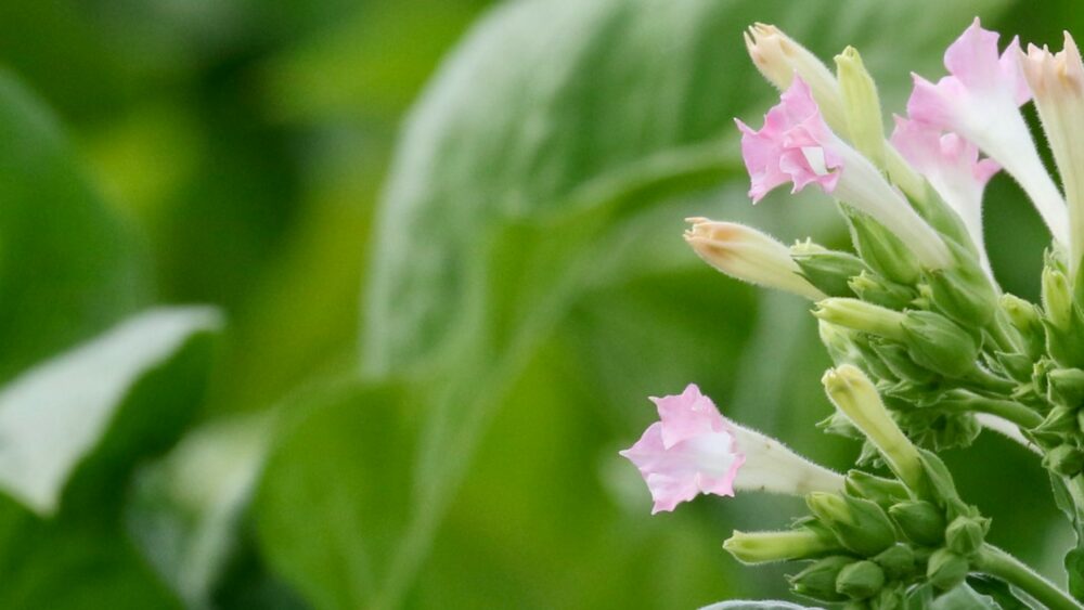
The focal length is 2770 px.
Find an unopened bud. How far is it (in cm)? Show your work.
Location: (748, 256)
Edges: (688, 229), (824, 295)
Size in the image = √((824 - 688)² + (295 - 229)²) = 151 px
Physical size ≈ 2.9 cm
Distance from the camera = focal length · physical size / size in the image = 2770 · 2.9 / 151 = 53.2 cm
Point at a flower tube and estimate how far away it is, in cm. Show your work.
Location: (990, 116)
Edges: (949, 47), (1068, 242)
Size in the image = √((1068 - 949)² + (242 - 47)²) = 228 px
Physical size ≈ 4.6 cm
Distance from the camera = focal length · physical size / size in the image = 2770 · 4.6 / 228 = 55.9 cm
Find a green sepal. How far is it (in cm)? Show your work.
Location: (853, 521)
Edges: (805, 496), (893, 543)
Size in the image = √((893 - 805)² + (543 - 496)²) = 100 px
Physical size ≈ 1.9 cm
Distance from the camera = focal length · physical size / size in the image = 2770 · 1.9 / 100 = 52.6 cm
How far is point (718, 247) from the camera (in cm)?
53.4
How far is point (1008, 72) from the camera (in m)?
0.55
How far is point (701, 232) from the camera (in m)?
0.53
